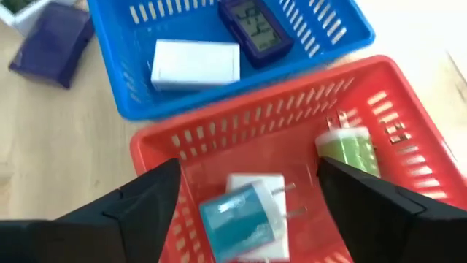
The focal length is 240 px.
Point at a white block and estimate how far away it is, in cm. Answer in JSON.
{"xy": [195, 62], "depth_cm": 17.7}
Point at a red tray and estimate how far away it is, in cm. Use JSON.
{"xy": [408, 172], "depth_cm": 14.6}
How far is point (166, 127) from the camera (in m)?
0.118
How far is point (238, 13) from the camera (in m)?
0.192
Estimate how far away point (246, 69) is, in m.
0.191
